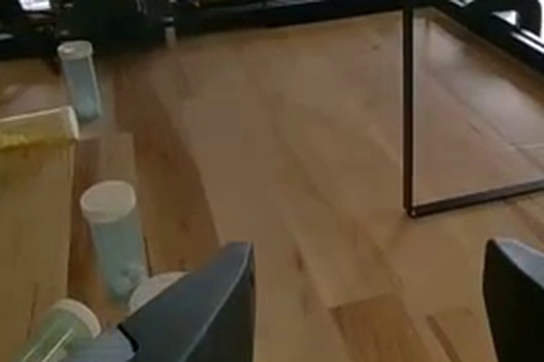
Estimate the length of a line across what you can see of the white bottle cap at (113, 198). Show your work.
Actual size ~ 2.7 cm
Endpoints: (83, 214), (132, 189)
Apparent size = sqrt((132 - 83)**2 + (214 - 189)**2) = 55 px
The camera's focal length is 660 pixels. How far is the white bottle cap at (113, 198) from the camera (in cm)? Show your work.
Depth = focal length * actual size / apparent size = 660 * 2.7 / 55 = 32.4 cm
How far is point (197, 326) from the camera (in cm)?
7.3
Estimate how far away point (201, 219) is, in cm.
42.1
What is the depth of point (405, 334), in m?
0.326
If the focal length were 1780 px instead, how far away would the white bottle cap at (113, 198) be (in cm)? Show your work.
Depth = focal length * actual size / apparent size = 1780 * 2.7 / 55 = 87.4 cm
